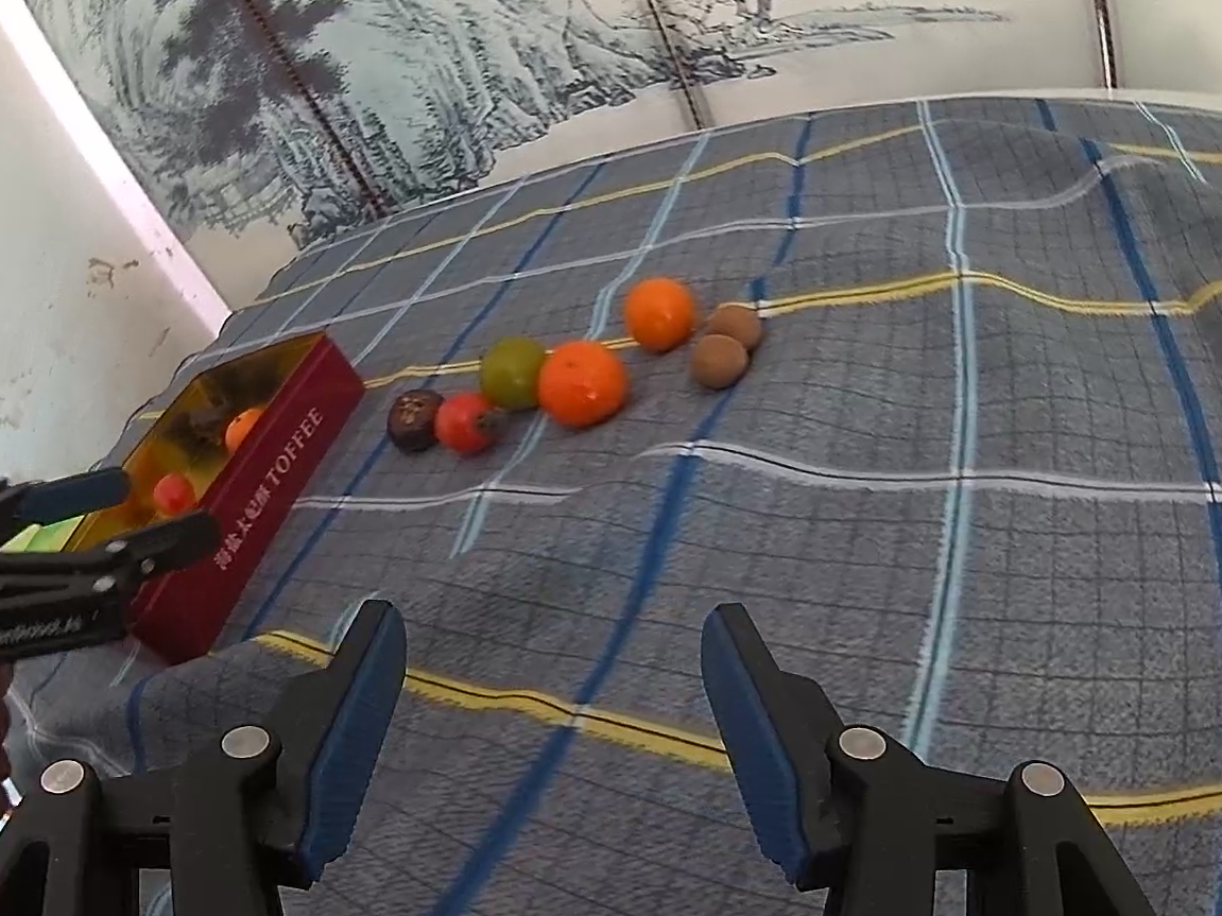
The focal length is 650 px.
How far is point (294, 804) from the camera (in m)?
0.07
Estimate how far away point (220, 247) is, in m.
1.08
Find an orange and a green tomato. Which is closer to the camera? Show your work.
Orange: at (585, 382), depth ≈ 28.8 cm
Green tomato: at (514, 359), depth ≈ 32.1 cm
Depths: 28.8 < 32.1
Answer: orange
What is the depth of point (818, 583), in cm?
19.6
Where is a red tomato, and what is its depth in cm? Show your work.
Pixel: (467, 420)
Endpoints: (440, 407), (495, 438)
Size in pixels = √((495 − 440)² + (438 − 407)²) = 63 px
Real size ≈ 3.2 cm
Depth = focal length × real size ÷ size in pixels = 650 × 3.2 ÷ 63 = 33.0 cm
